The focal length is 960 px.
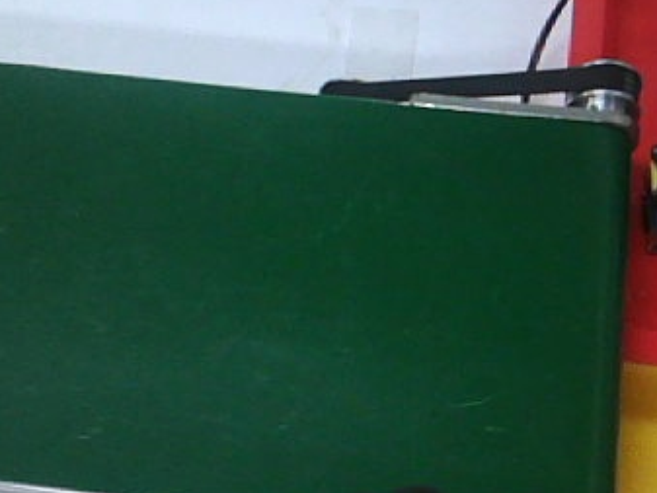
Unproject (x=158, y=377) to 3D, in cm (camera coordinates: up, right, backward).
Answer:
(-4.1, -5.3, -30.0)

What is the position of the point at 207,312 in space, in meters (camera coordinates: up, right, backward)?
(-0.021, -0.039, -0.308)

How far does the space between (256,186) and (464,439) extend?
11.1 centimetres

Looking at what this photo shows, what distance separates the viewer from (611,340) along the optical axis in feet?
0.965

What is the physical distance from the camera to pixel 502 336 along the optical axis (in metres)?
0.297

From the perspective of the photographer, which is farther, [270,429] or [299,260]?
[299,260]

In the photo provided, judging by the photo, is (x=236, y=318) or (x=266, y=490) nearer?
(x=266, y=490)

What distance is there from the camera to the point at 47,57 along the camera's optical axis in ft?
1.472

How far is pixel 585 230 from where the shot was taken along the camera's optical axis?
31.0 cm

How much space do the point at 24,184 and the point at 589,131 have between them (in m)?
0.193

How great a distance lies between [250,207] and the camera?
1.063 ft

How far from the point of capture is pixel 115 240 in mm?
322

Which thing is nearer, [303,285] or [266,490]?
[266,490]

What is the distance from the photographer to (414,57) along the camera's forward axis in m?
0.434

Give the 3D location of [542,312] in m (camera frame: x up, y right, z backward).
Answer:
(-0.021, 0.068, -0.299)

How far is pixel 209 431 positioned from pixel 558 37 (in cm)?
24.4

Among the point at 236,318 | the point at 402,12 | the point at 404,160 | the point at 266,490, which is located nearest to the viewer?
the point at 266,490

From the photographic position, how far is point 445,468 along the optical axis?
0.918 ft

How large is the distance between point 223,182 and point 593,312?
0.130m

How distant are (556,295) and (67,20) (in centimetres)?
27.4

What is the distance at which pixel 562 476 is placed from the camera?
276mm

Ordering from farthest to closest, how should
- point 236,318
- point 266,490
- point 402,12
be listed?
1. point 402,12
2. point 236,318
3. point 266,490

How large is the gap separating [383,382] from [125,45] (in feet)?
0.756
